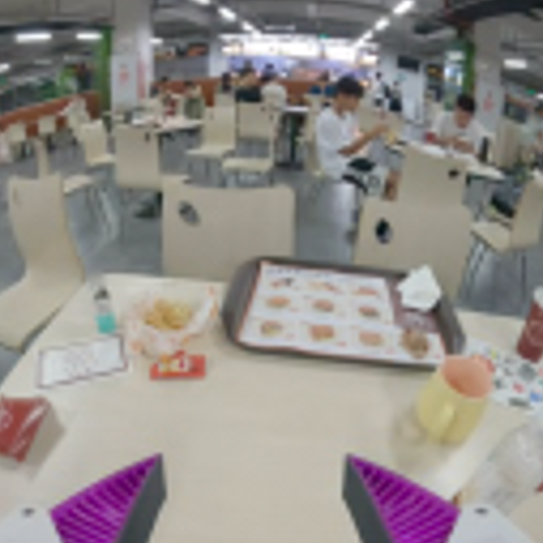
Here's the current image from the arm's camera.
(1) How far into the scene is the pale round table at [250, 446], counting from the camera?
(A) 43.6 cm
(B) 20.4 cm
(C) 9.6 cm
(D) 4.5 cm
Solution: A
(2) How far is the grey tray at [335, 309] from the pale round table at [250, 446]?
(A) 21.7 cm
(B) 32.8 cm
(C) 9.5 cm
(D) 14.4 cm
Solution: B
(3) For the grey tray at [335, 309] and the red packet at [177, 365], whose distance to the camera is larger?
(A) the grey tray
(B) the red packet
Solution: A
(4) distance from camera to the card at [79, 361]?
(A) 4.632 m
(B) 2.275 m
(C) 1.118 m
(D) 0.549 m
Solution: D
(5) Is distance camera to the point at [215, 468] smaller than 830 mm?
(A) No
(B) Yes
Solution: B
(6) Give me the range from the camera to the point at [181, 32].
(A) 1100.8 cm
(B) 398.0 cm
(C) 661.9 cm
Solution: C
